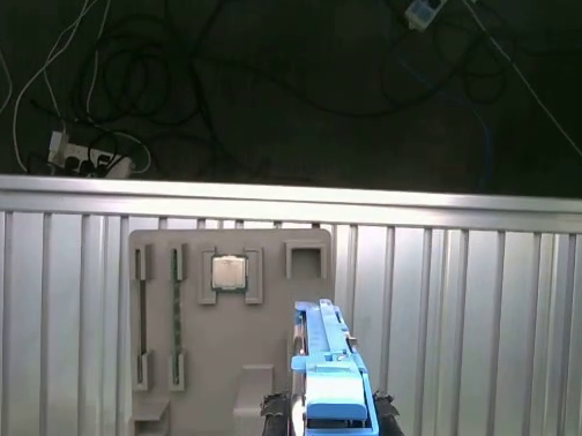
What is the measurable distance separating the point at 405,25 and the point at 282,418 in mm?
1335

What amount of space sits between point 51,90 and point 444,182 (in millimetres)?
1126

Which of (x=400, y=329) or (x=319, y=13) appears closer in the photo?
(x=400, y=329)

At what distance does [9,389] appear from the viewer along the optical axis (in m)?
0.46

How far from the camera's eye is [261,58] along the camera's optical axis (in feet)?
4.20

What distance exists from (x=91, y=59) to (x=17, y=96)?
231mm

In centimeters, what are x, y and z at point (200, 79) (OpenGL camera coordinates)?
(-24.9, 38.1, -127.9)

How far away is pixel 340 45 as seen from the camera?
4.205 ft

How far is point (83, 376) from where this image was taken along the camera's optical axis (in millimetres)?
465

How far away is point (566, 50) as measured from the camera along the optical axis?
4.270ft

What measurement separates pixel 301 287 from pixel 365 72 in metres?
0.97

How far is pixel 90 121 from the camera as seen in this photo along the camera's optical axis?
127.9 cm

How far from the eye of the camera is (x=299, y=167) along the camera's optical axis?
1286 mm

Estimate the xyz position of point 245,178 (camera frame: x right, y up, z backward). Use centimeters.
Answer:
(-12.6, 11.0, -128.4)

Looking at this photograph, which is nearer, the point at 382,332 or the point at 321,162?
the point at 382,332

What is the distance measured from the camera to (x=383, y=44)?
1284 millimetres

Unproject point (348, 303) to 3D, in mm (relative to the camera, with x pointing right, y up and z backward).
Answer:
(60, -90, -473)

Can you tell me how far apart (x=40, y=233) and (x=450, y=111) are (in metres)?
1.13

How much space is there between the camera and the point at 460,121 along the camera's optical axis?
1295 mm

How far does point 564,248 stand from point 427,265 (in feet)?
0.49
